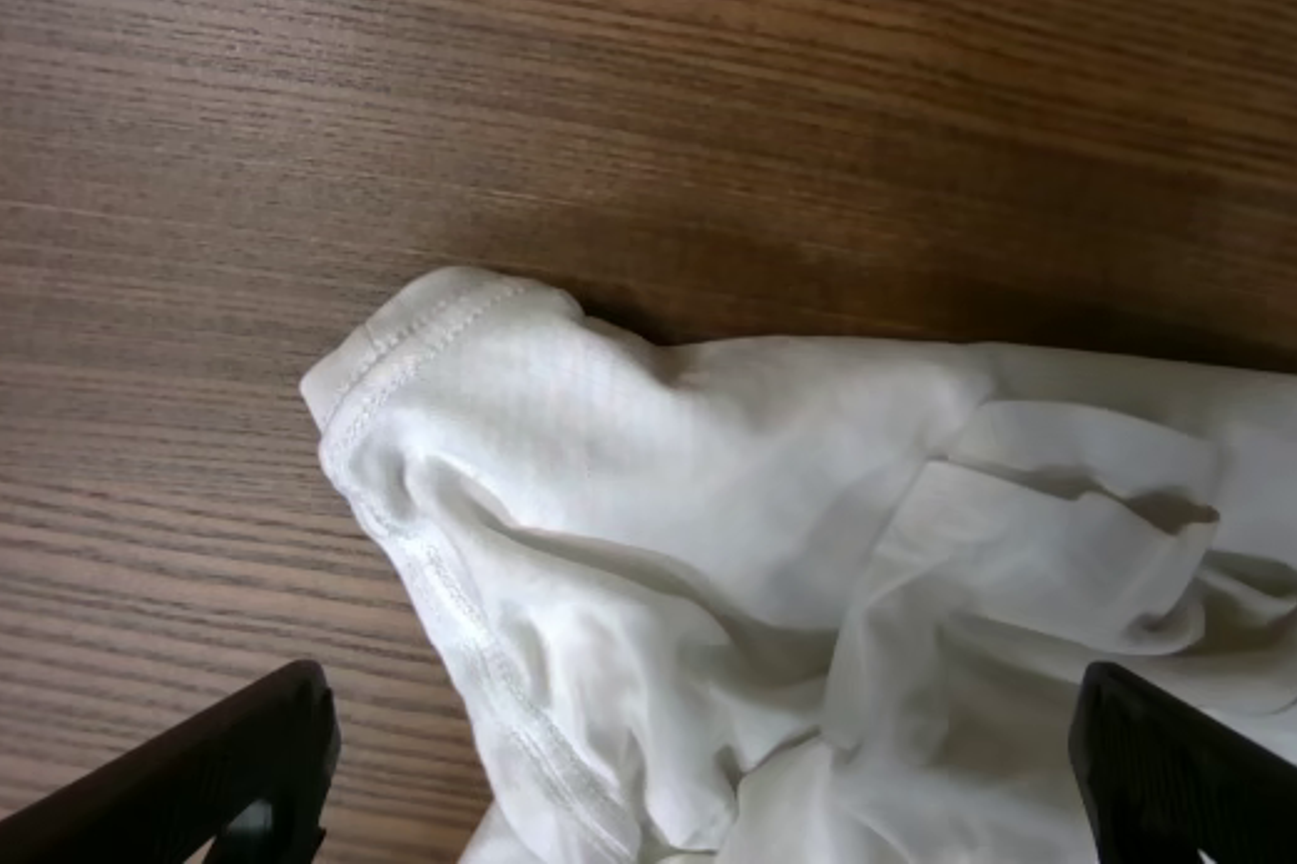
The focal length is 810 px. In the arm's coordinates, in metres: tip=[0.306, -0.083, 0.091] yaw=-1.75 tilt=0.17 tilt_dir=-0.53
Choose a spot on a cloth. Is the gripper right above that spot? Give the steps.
Cloth: pixel (777, 556)
Going straight down, the gripper lands at: (684, 457)
Offset right in the picture ≈ 0.022 m
Offset up in the picture ≈ -0.025 m
Picture right, in the arm's axes = (cos(yaw), sin(yaw)) = (cos(-1.75), sin(-1.75)) = (-0.178, -0.984)
Picture up, in the arm's axes = (-sin(yaw), cos(yaw)) = (0.984, -0.178)
Move = offset right × picture right + offset up × picture up = 0.022 × (-0.178, -0.984) + (-0.025) × (0.984, -0.178) = (-0.029, -0.017) m
New position = tip + move = (0.306, -0.083) + (-0.029, -0.017) = (0.277, -0.100) m
Distance to move = √((-0.029)² + (-0.017)²) = 0.034 m
Lined up (within 0.02 m)? 0.034 ≥ 0.02, so no
